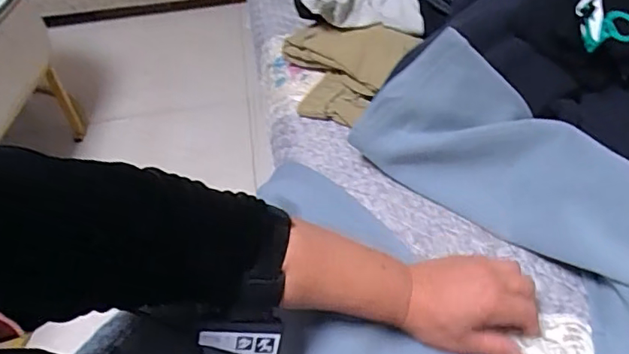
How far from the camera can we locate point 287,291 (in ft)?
1.397

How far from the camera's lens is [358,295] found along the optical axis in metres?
0.433

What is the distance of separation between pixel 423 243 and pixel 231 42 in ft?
3.811

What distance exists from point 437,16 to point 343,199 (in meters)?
0.344

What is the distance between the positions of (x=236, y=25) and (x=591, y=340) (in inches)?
57.44

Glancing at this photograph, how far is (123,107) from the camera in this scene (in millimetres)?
1821

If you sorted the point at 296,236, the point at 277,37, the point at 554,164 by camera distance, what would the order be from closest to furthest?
1. the point at 296,236
2. the point at 554,164
3. the point at 277,37

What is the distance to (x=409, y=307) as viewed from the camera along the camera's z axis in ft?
1.459

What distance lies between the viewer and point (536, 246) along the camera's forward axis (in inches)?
21.20

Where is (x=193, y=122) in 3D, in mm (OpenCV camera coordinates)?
(-374, -173, 1723)

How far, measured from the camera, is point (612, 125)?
0.563m

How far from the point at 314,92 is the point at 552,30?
0.325 metres

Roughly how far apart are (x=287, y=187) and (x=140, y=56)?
1.303 metres

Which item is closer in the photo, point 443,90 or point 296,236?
point 296,236

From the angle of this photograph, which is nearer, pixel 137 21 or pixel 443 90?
pixel 443 90

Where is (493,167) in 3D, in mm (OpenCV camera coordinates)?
(202, -10, 586)

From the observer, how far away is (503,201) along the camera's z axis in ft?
1.865

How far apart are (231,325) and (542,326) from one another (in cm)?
28.4

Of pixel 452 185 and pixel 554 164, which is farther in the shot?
pixel 452 185

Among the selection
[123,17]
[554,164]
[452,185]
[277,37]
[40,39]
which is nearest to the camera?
[554,164]

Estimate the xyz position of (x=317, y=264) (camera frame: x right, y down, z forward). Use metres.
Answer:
(0.003, 0.070, 0.428)

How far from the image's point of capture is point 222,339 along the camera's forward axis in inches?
17.11

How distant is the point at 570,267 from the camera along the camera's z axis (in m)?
0.510
